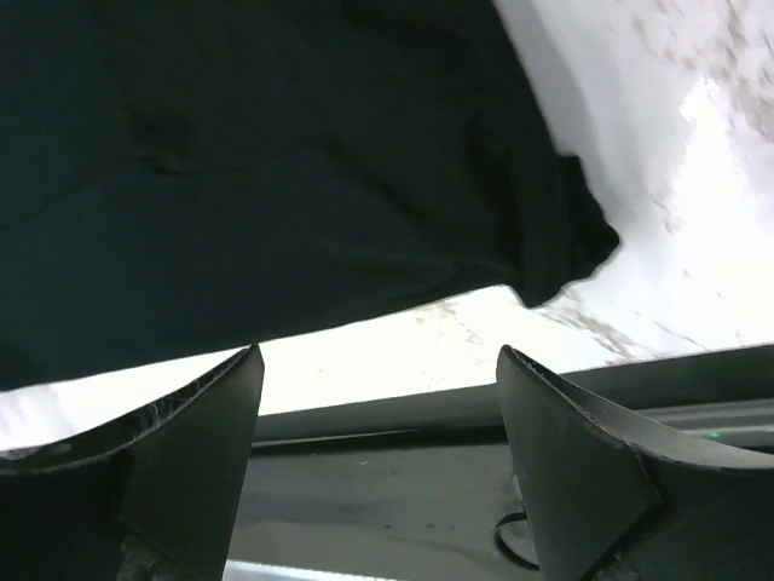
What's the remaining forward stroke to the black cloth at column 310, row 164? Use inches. 5.3 inches
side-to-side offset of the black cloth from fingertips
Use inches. 1.5 inches left
